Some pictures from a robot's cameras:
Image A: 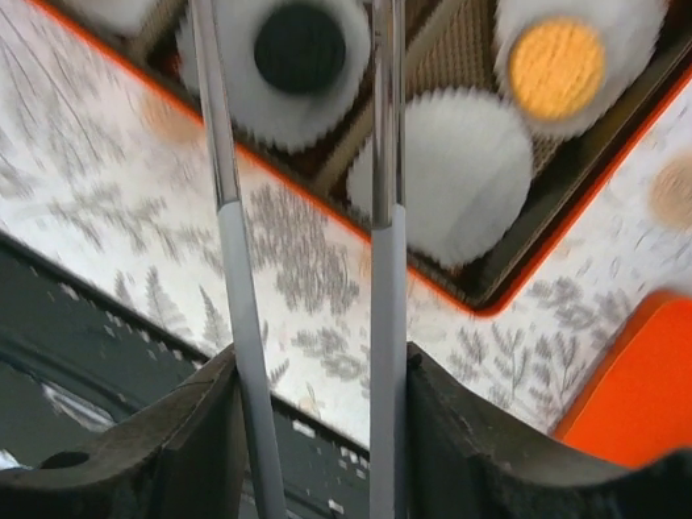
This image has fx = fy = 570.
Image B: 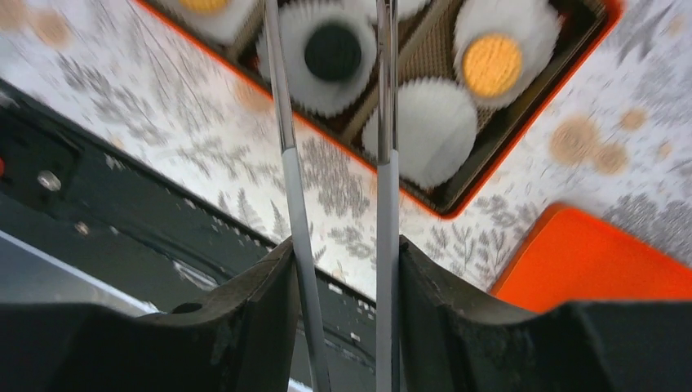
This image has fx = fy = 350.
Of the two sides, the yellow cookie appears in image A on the right.
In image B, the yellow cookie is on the right.
